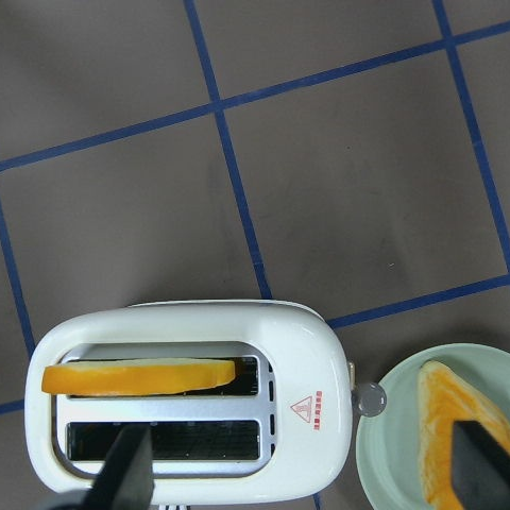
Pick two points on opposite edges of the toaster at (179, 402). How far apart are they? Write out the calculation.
True span ≈ 22.0 cm
Endpoints: (24, 402), (351, 402)
Span in the image = 351 - 24 = 327 px
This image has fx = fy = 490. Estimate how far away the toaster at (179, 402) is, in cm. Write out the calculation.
Distance = focal length · true span / span in the image = 490 · 22.0 / 327 = 33.0 cm
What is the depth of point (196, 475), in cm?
32.9
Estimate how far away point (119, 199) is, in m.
0.498
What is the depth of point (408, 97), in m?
0.485
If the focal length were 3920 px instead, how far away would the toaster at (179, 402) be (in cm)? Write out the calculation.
Distance = focal length · true span / span in the image = 3920 · 22.0 / 327 = 263.7 cm
